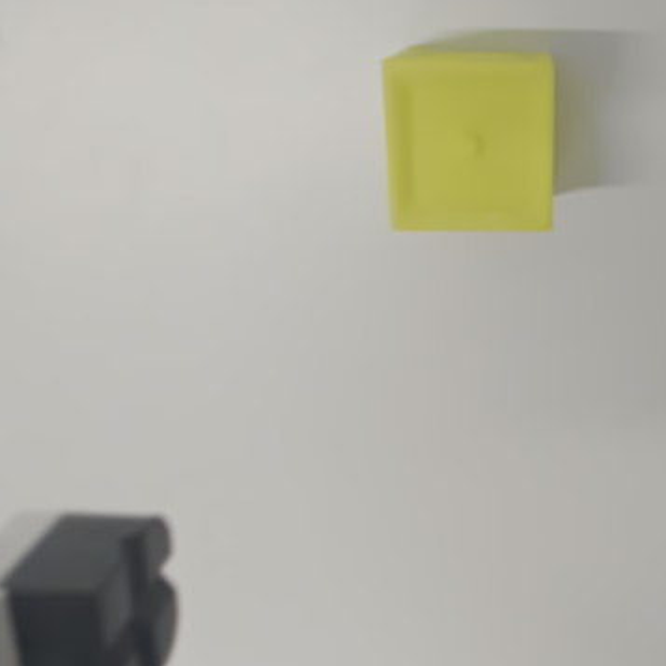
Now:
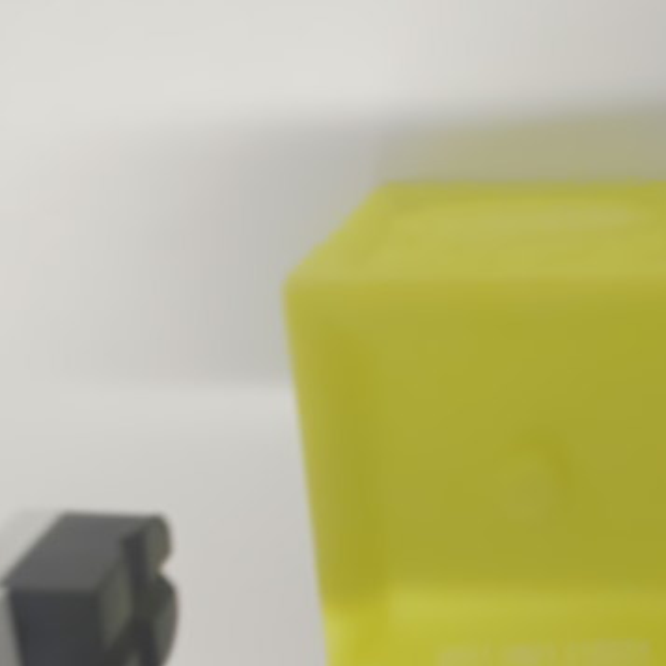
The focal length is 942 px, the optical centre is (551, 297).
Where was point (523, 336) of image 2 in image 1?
[465, 89]
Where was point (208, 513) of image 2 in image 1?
[320, 206]
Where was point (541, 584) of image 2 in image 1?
[470, 188]
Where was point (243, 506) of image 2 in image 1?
[337, 203]
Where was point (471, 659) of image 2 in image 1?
[442, 217]
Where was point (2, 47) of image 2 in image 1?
out of view
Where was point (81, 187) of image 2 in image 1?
[274, 45]
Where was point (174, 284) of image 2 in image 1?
[312, 93]
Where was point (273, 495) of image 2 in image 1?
[351, 198]
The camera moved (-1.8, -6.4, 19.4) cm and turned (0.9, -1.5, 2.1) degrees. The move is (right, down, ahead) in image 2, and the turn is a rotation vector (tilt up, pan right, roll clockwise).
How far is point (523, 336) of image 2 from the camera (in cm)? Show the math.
Same point in image 1: (465, 89)
Lens distortion: small
With the camera's turn undone = (465, 89) rotated by (-0.9, 1.5, -2.1) degrees = (483, 108)
Shift in y = 108 - 336 = -228 px
Pixels from centre = 108 - 297 = -189 px
Depth = (focal length · move down - pixels from centre · move ahead) / shift = (942 · (-6.4) - (-189) · 19.4) / (-228) = (-6028.8 - (-3666.6)) / (-228) = -2362.2 / (-228) = 10.4 cm
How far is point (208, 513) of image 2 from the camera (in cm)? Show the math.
Same point in image 1: (320, 206)
Lens distortion: small
With the camera's turn undone = (320, 206) rotated by (-0.9, 1.5, -2.1) degrees = (343, 229)
Shift in y = 229 - 513 = -284 px
Pixels from centre = 229 - 297 = -68 px
Depth = (focal length · move down - pixels from centre · move ahead) / shift = (942 · (-6.4) - (-68) · 19.4) / (-284) = (-6028.8 - (-1319.2)) / (-284) = -4709.6 / (-284) = 16.6 cm
